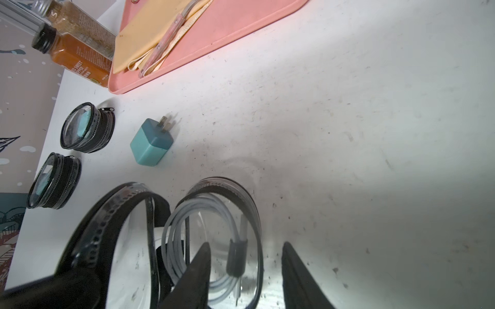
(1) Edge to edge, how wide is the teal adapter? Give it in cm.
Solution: 4.4
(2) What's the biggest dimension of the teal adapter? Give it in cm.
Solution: 6.8
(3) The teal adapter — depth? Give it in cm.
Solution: 21.3
